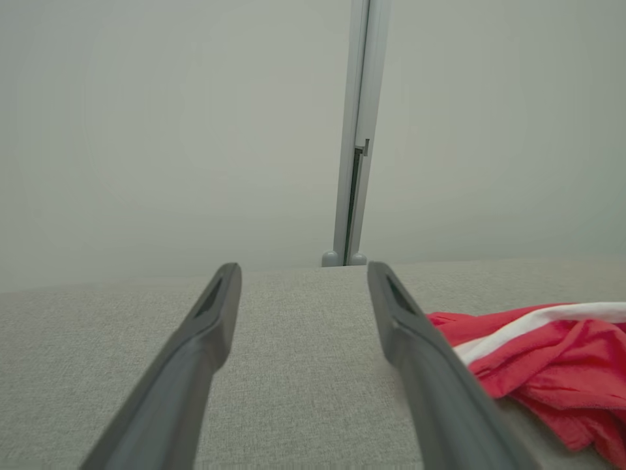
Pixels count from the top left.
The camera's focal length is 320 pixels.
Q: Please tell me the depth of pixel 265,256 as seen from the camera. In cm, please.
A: In camera coordinates, pixel 265,256 has a depth of 76.1 cm.
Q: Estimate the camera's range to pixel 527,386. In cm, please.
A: Relative to the camera, pixel 527,386 sits at a depth of 21.0 cm.
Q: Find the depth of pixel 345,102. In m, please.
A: The camera is separated from pixel 345,102 by 0.651 m.
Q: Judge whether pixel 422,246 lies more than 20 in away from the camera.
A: Yes
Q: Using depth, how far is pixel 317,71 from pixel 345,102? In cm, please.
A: Pixel 317,71 and pixel 345,102 sit about 8.0 cm from each other.
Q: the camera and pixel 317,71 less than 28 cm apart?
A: No
